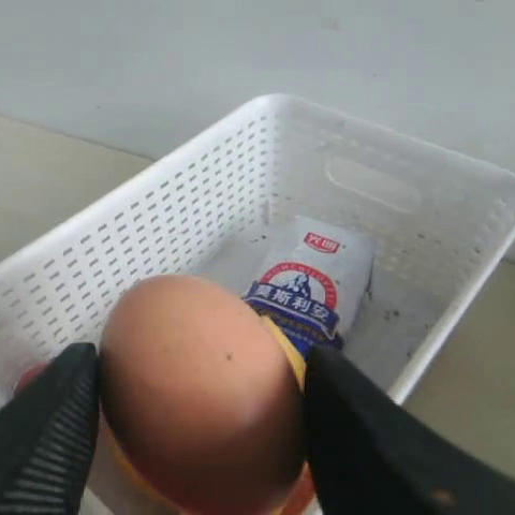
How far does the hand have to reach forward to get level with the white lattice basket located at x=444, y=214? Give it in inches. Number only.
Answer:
5.6
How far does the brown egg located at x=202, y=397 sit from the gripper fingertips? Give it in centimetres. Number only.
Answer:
2.2
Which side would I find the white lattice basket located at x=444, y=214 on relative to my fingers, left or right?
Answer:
right
